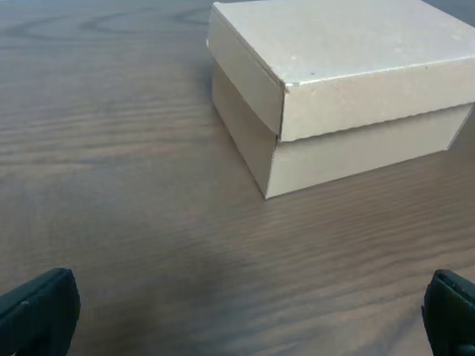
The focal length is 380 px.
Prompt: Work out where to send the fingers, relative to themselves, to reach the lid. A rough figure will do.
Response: Right by 6 centimeters, then up by 2 centimeters, then forward by 17 centimeters

